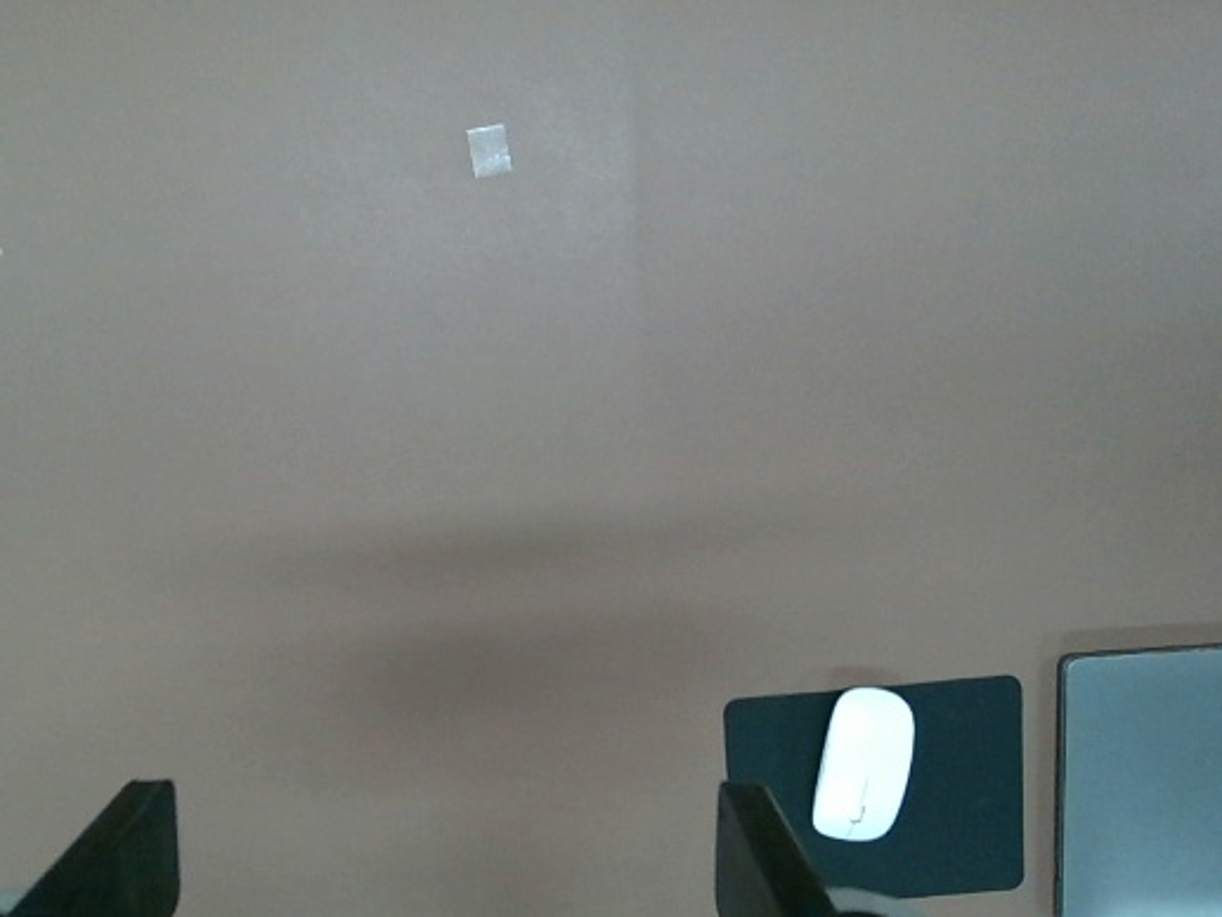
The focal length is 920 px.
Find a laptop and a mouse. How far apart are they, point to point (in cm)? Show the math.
Laptop: at (1164, 790), depth: about 63.5 cm
Mouse: at (866, 762), depth: about 62.4 cm
Offset across the image: about 21.5 cm
Depth offset = 63.5 - 62.4 = 1.1 cm
Total distance = sqrt(offset across the image^2 + depth offset^2) = sqrt(21.5^2 + 1.1^2) = 21.5 cm
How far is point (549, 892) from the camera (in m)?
0.664
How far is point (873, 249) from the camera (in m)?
0.586
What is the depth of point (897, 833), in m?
0.646
